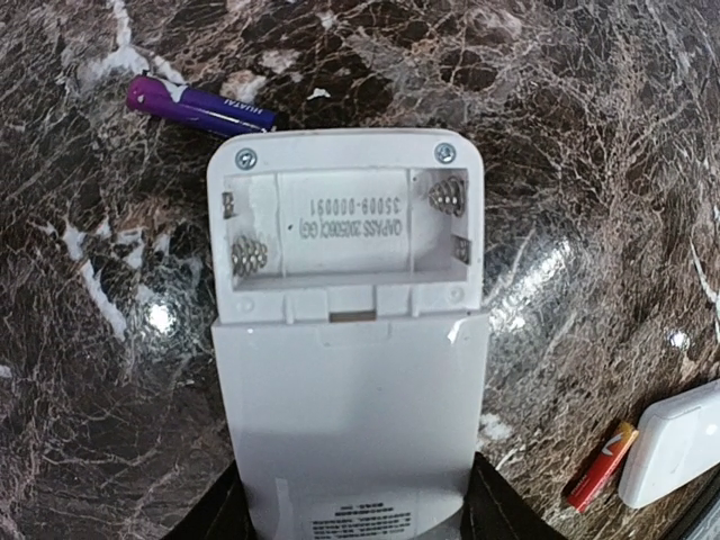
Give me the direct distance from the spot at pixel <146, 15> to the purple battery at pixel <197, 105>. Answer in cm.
About 4.4 cm.

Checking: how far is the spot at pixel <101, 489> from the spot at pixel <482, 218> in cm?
About 15.0 cm.

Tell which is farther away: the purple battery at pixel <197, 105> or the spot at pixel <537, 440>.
The spot at pixel <537, 440>.

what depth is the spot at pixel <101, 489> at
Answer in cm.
About 10.4 cm.

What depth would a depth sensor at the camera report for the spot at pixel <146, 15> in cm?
About 9.0 cm.

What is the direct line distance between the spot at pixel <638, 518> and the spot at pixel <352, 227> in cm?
About 23.3 cm.

